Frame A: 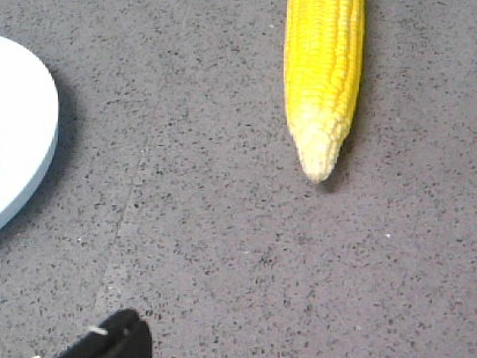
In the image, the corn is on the right.
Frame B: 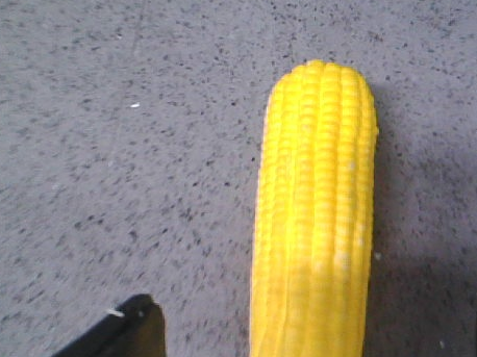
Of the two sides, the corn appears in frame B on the right.
